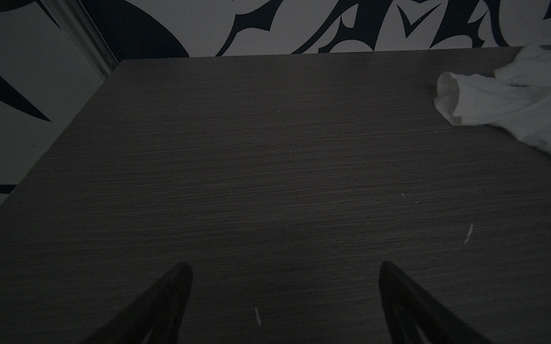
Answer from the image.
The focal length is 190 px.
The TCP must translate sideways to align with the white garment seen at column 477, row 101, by 25.1cm right.
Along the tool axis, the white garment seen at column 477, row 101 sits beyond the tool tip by 18.6cm.
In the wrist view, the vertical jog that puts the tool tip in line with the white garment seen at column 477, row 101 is 4.6cm up.
